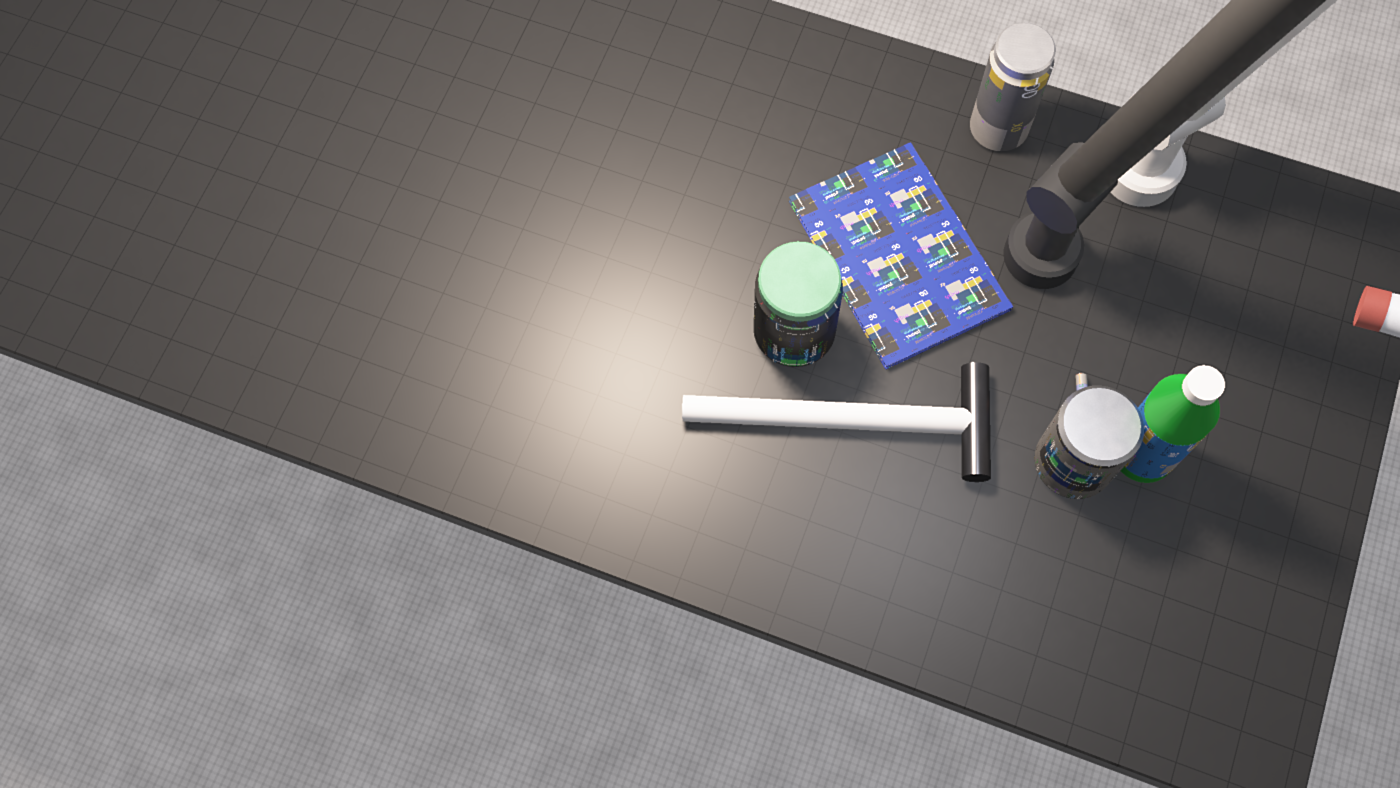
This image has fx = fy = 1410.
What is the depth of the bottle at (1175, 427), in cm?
116.1
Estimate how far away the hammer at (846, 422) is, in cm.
131.0
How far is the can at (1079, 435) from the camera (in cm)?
119.2
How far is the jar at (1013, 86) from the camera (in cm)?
131.9
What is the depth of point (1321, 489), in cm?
130.5
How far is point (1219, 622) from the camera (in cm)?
126.4
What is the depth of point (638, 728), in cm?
211.9
